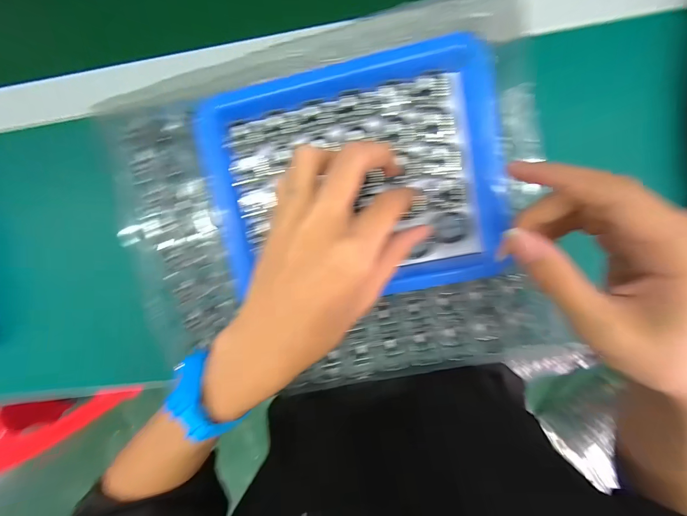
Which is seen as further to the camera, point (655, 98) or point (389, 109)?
point (655, 98)

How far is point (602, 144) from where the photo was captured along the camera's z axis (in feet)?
1.145

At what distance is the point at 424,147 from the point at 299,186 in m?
0.121

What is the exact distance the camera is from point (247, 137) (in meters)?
0.240

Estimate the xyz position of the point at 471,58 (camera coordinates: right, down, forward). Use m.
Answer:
(0.093, -0.144, 0.214)

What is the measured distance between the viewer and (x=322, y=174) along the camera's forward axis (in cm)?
16.2

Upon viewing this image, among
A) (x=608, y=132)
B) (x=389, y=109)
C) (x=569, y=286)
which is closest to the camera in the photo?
(x=569, y=286)

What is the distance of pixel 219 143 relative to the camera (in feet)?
0.777

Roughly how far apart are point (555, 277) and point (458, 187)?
0.106m

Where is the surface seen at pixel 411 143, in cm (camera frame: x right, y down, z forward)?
(5.4, -9.1, 23.5)

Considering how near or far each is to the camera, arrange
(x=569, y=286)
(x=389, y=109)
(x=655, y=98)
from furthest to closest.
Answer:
(x=655, y=98) > (x=389, y=109) > (x=569, y=286)

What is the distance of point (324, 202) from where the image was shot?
0.160 m

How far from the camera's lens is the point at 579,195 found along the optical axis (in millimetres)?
143

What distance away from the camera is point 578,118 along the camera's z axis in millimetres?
373

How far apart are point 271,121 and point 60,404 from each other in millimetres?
1268

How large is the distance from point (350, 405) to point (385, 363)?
0.131 meters

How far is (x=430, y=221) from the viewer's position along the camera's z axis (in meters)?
0.244

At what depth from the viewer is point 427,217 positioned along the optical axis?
0.243m

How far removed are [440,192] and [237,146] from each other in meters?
0.167

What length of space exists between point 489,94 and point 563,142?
262 mm

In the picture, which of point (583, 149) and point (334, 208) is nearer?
point (334, 208)

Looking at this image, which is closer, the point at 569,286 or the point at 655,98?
the point at 569,286

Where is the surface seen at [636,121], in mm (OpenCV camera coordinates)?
(305, -142, 309)
